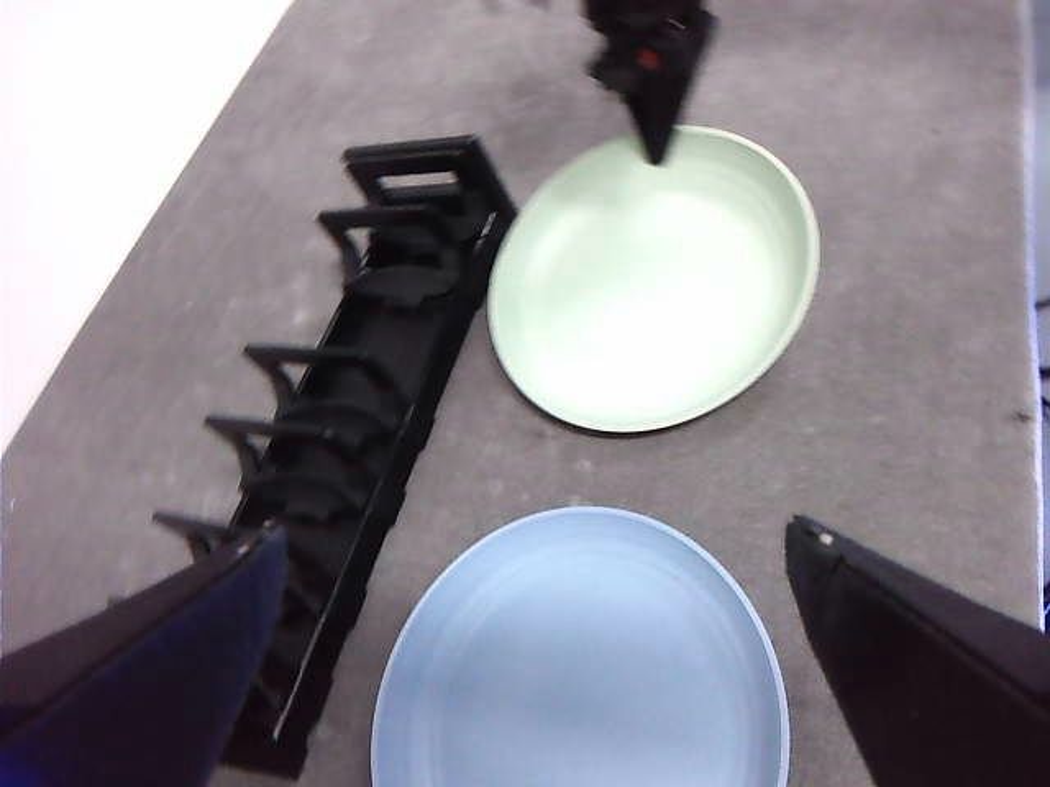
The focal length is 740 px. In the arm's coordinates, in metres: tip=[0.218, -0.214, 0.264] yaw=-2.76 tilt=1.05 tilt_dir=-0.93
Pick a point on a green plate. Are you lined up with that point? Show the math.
Green plate: at (650, 287)
Spot straight below the gripper: (780, 768)
Offset right in the image ≈ -0.025 m
Offset up in the image ≈ 0.281 m
Image right, in the arm's axes = (cos(yaw), sin(yaw)) = (cos(-2.76), sin(-2.76)) = (-0.928, -0.372)
Image up, in the arm's axes = (-sin(yaw), cos(yaw)) = (0.372, -0.928)
Move = offset right * image right + offset up * image up = -0.025 * (-0.928, -0.372) + 0.281 * (0.372, -0.928) = (0.128, -0.251) m
Goal = tip + move = (0.218, -0.214) + (0.128, -0.251) = (0.346, -0.465) m
Distance to move = sqrt(0.128^2 + (-0.251)^2) = 0.282 m
Lined up (within 0.02 m)? 0.282 >= 0.02, so no
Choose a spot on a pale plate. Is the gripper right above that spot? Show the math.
Pale plate: at (584, 651)
Spot straight below the gripper: (780, 768)
Offset right in the image ≈ -0.084 m
Offset up in the image ≈ 0.060 m
Image right, in the arm's axes = (cos(yaw), sin(yaw)) = (cos(-2.76), sin(-2.76)) = (-0.928, -0.372)
Image up, in the arm's axes = (-sin(yaw), cos(yaw)) = (0.372, -0.928)
Move = offset right * image right + offset up * image up = -0.084 * (-0.928, -0.372) + 0.060 * (0.372, -0.928) = (0.100, -0.024) m
Goal = tip + move = (0.218, -0.214) + (0.100, -0.024) = (0.318, -0.238) m
Distance to move = sqrt(0.100^2 + (-0.024)^2) = 0.103 m
Lined up (within 0.02 m)? 0.103 >= 0.02, so no
